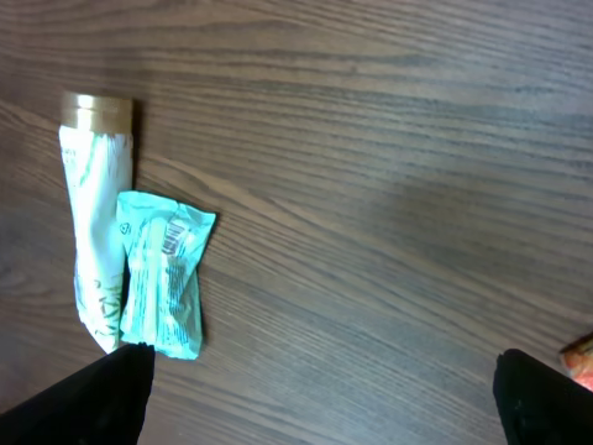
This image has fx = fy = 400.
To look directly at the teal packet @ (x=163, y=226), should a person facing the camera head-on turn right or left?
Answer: right
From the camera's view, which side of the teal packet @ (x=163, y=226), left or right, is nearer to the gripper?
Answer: right
